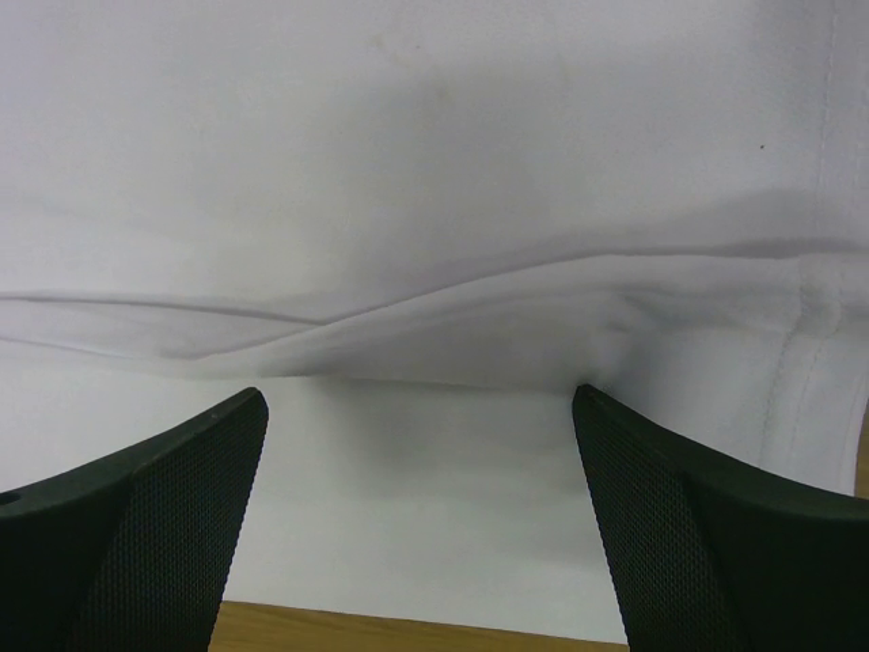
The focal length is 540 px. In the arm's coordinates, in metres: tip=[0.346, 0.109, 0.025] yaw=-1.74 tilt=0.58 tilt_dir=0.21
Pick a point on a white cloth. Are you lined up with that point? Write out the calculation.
White cloth: pixel (518, 196)
Where the gripper would land: (427, 381)
Error right in the picture: about 0.024 m
Error up in the picture: about 0.054 m
Picture right, in the arm's axes = (cos(yaw), sin(yaw)) = (cos(-1.74), sin(-1.74)) = (-0.168, -0.986)
Picture up, in the arm's axes = (-sin(yaw), cos(yaw)) = (0.986, -0.168)
Move = error right * picture right + error up * picture up = 0.024 * (-0.168, -0.986) + 0.054 * (0.986, -0.168) = (0.049, -0.033) m
New position = tip + move = (0.346, 0.109) + (0.049, -0.033) = (0.395, 0.076) m
Length of the move = sqrt(0.049^2 + (-0.033)^2) = 0.059 m
Lined up (within 0.02 m)? 0.059 >= 0.02, so no
